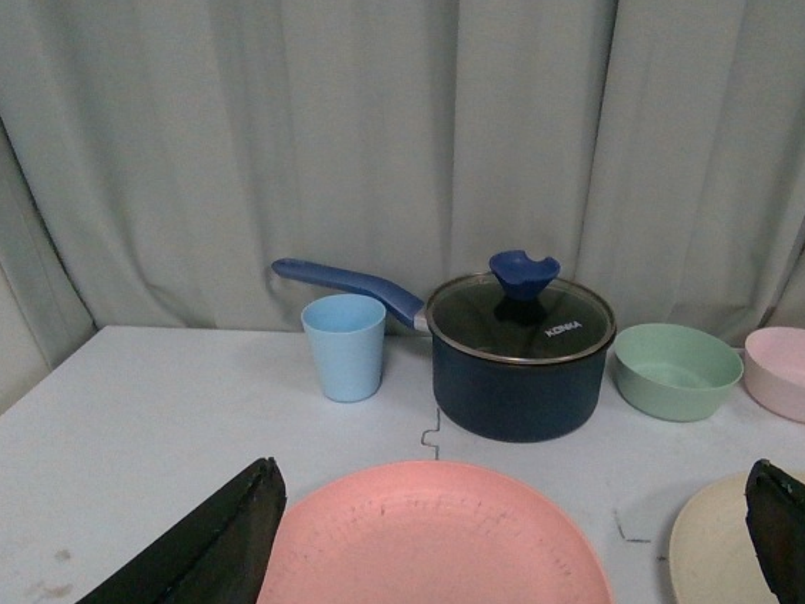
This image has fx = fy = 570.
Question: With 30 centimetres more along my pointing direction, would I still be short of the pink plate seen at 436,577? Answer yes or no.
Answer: no

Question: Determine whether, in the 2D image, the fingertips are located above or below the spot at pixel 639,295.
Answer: below

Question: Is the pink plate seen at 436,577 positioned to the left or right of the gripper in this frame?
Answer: left

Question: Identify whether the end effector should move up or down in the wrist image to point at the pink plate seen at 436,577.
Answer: down

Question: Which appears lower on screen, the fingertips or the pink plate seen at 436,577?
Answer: the pink plate seen at 436,577

